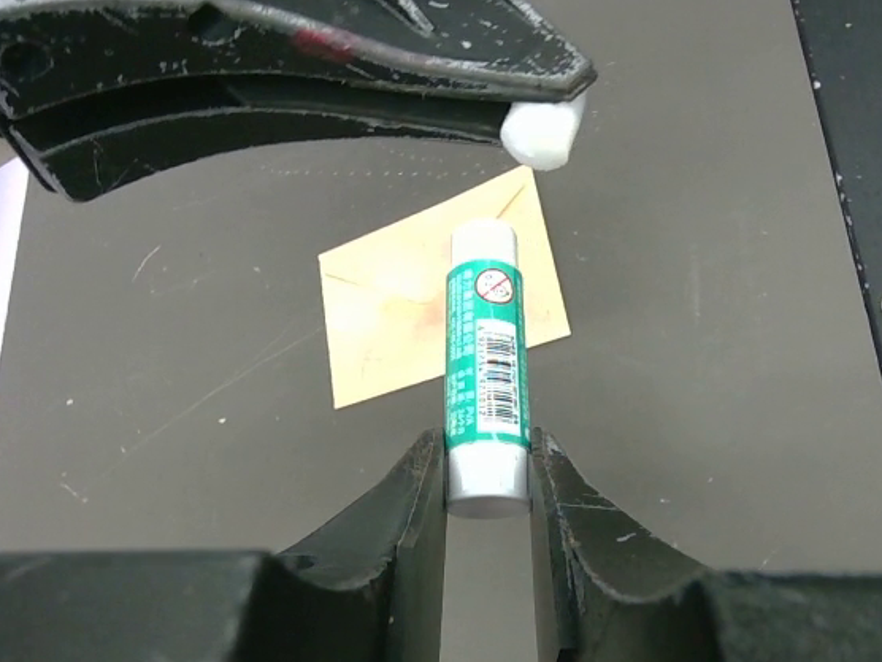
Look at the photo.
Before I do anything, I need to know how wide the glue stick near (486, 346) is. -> approximately 18 mm
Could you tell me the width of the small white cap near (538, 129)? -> approximately 17 mm
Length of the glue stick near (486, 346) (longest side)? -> approximately 73 mm
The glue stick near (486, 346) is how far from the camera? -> approximately 141 mm
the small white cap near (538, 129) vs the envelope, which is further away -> the envelope
